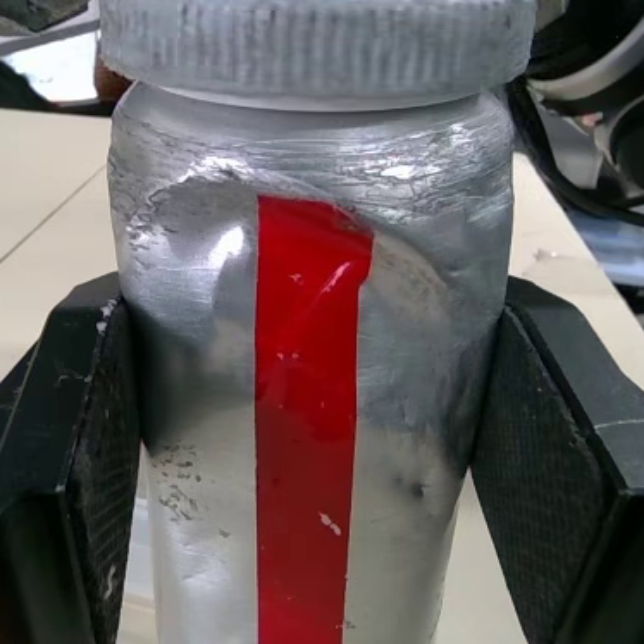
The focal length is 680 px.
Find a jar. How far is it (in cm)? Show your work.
Pixel: (302, 386)
Opposite edges: (128, 302), (501, 302)
Apparent size = 501 - 128 = 373 px
Real size ~ 4.3 cm
Depth = focal length * real size / apparent size = 680 * 4.3 / 373 = 7.8 cm
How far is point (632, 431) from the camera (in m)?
0.06
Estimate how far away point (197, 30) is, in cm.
6.3
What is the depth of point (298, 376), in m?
0.07
